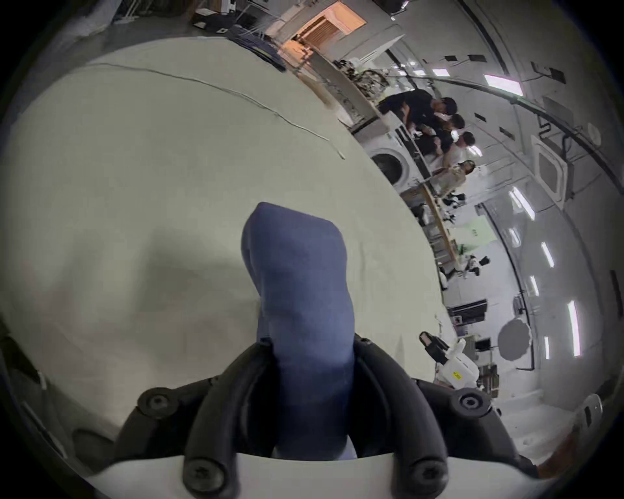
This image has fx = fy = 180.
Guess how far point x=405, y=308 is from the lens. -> Roughly 0.575 m.
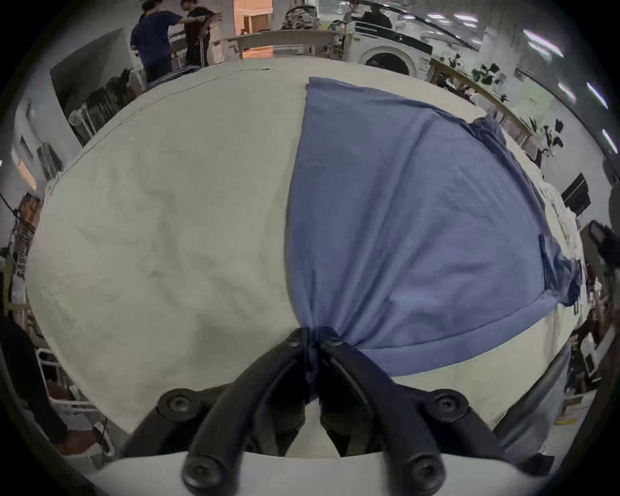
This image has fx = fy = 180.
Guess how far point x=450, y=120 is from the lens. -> Roughly 0.251 m.
